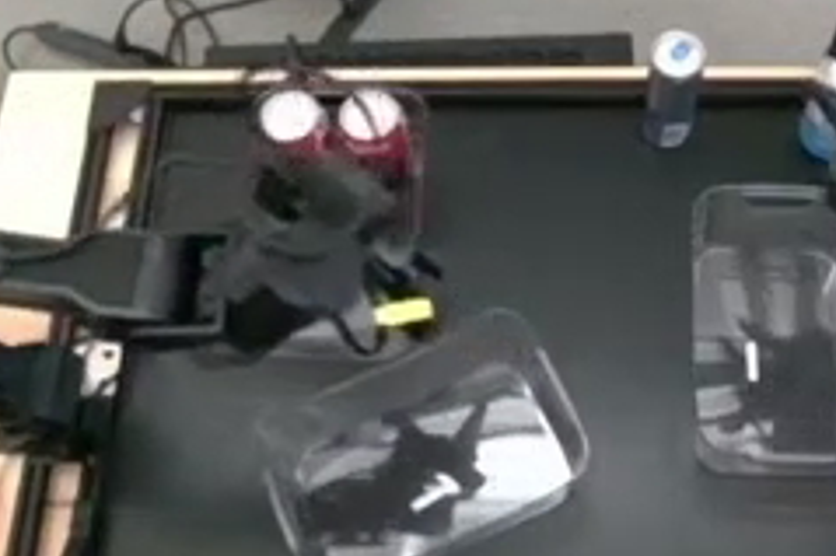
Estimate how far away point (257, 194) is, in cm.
85.3
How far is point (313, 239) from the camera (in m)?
0.706
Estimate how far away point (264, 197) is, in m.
0.850
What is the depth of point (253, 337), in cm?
74.1
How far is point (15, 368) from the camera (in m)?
0.887
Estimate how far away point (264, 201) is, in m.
0.852
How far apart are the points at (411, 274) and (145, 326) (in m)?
0.186
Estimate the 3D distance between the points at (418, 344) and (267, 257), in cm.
17.1
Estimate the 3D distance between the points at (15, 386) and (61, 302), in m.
0.219
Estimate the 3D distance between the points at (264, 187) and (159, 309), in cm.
16.3
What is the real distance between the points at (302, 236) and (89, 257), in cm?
13.9
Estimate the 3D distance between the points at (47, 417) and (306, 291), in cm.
34.4
